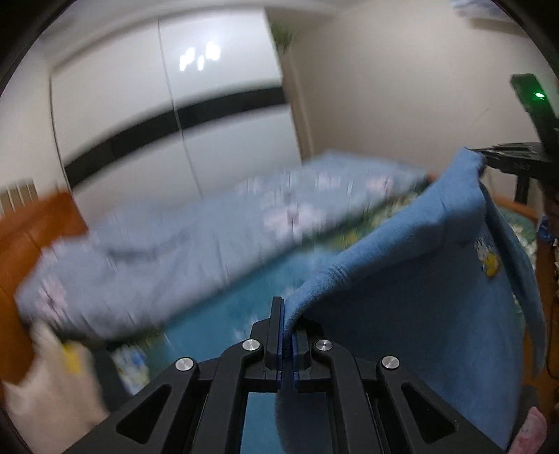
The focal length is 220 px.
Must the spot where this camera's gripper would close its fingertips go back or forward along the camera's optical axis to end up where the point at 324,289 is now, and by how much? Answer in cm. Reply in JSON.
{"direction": "back", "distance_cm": 3.6}

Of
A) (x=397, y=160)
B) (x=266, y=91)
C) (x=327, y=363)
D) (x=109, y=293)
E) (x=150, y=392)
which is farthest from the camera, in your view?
(x=397, y=160)

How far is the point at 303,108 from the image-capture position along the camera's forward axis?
3117 mm

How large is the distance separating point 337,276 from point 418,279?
0.06 m

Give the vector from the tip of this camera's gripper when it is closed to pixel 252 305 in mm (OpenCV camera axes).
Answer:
(-85, 131, 446)

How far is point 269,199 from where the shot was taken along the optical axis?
1036mm

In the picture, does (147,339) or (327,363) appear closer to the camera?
(327,363)

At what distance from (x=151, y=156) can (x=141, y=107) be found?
441 millimetres

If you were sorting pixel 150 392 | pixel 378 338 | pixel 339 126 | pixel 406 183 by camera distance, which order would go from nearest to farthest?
pixel 150 392
pixel 378 338
pixel 406 183
pixel 339 126

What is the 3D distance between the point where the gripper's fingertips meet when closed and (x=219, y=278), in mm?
526

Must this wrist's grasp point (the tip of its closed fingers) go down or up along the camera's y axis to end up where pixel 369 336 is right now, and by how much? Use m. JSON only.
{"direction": "down", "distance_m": 0.021}

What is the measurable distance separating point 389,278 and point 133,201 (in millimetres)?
1809

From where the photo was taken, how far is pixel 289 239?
0.69 m

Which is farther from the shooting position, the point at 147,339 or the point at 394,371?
the point at 147,339

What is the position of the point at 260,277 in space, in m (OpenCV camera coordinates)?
(-0.070, 0.100, 0.658)

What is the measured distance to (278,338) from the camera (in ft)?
0.27

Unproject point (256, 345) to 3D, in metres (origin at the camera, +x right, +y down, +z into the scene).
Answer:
(-0.010, 0.039, 0.077)

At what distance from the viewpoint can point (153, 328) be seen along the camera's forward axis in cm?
50.8

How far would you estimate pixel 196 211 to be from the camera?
123.8 cm

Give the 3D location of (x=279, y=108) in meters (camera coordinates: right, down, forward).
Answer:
(-0.027, -1.260, 1.682)

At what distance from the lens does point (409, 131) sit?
1.85 m

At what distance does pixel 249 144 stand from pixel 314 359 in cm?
188.9

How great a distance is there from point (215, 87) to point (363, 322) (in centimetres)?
191.0

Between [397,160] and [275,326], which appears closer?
[275,326]

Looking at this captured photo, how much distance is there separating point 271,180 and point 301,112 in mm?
2618

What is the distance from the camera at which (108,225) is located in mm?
903

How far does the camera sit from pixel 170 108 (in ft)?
4.09
